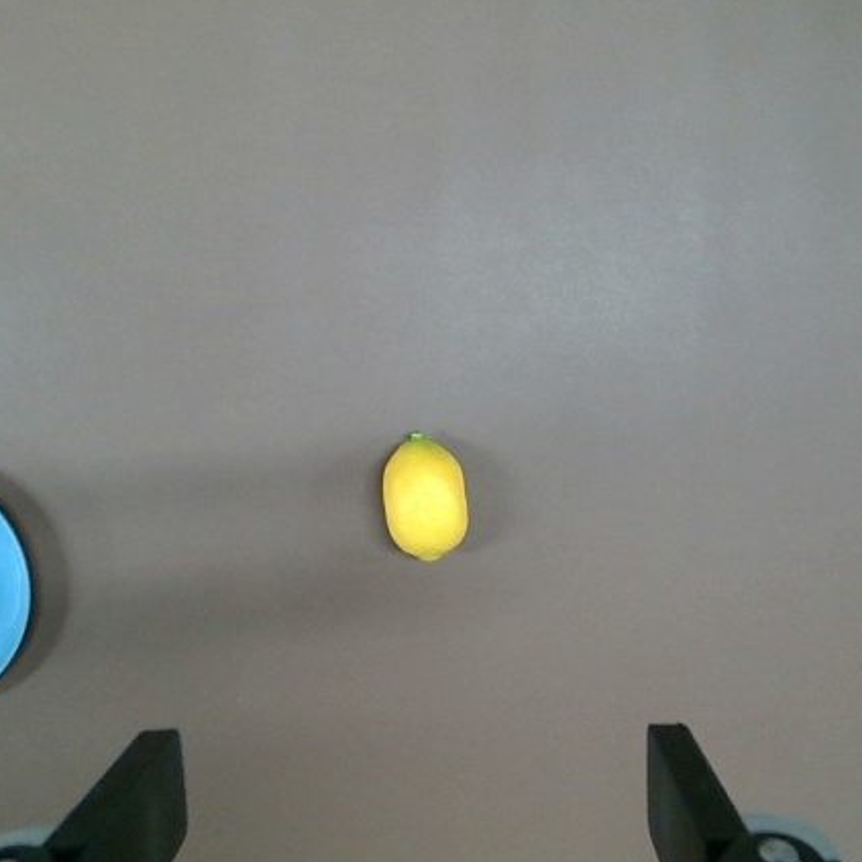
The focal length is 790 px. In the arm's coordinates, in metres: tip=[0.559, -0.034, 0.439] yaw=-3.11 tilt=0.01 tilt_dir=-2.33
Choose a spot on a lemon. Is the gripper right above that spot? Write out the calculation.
Lemon: pixel (426, 506)
Spot straight below the gripper: (444, 477)
Gap right in the picture: about -0.013 m
Gap up in the picture: about -0.020 m
Picture right, in the arm's axes = (cos(yaw), sin(yaw)) = (cos(-3.11), sin(-3.11)) = (-1.000, -0.032)
Picture up, in the arm's axes = (-sin(yaw), cos(yaw)) = (0.032, -1.000)
Move = gap right * picture right + gap up * picture up = -0.013 * (-1.000, -0.032) + (-0.020) * (0.032, -1.000) = (0.012, 0.020) m
New position = tip + move = (0.559, -0.034) + (0.012, 0.020) = (0.571, -0.014) m
Distance to move = sqrt(0.012^2 + 0.020^2) = 0.023 m
Lined up (within 0.02 m)? 0.023 >= 0.02, so no
